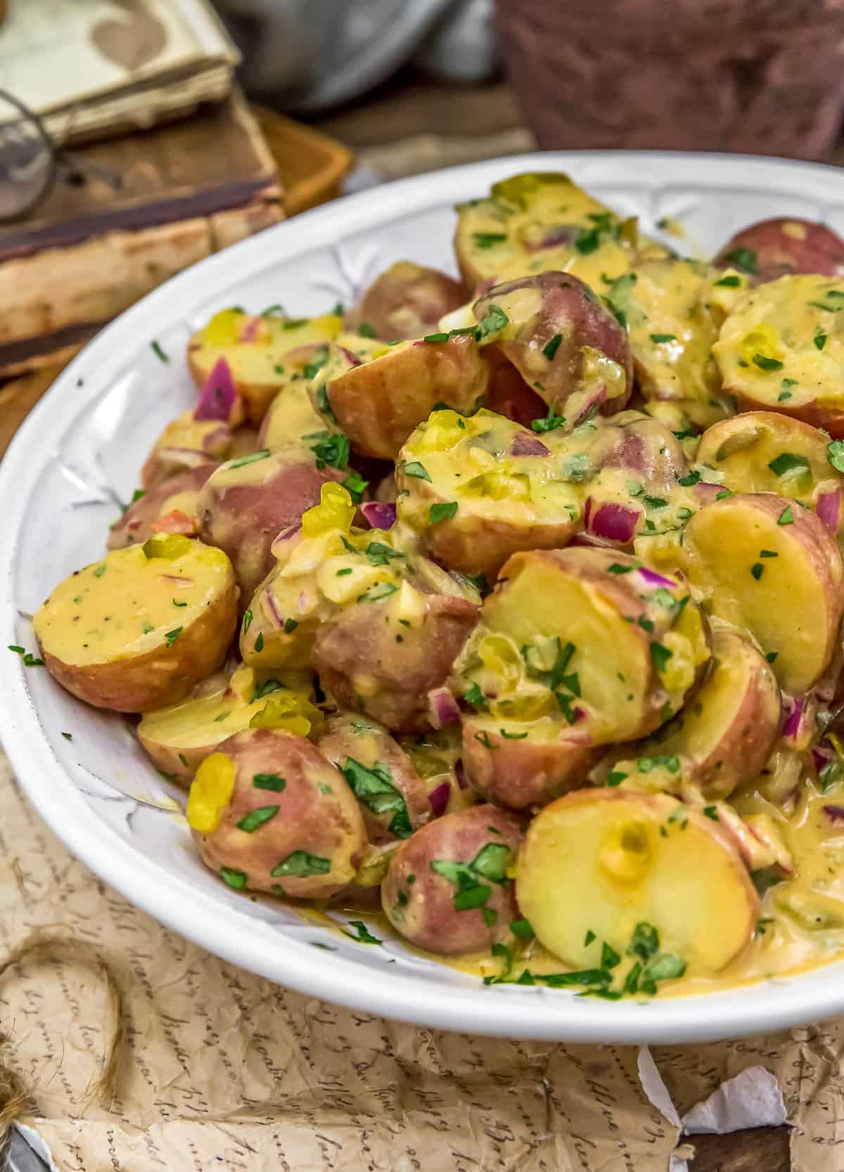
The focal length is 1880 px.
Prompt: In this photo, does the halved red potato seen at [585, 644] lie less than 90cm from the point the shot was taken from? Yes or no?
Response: yes

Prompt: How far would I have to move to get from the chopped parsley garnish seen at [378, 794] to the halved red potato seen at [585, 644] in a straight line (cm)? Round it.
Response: That's roughly 6cm.

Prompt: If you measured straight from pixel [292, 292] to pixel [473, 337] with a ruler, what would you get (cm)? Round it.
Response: About 13cm apart.

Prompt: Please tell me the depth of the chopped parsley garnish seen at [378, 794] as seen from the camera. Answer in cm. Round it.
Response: Its depth is about 41cm.

